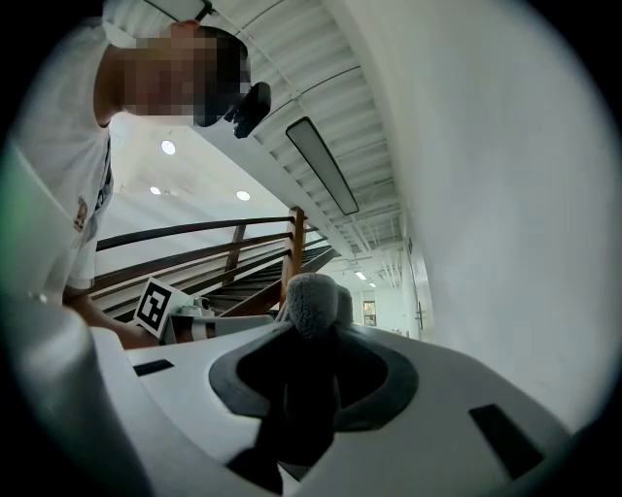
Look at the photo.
the surface at (236, 314) camera distance: 3 ft
the surface at (182, 205) camera distance: 6 ft
the surface at (327, 211) farther than the surface at (324, 332) by: 8 ft
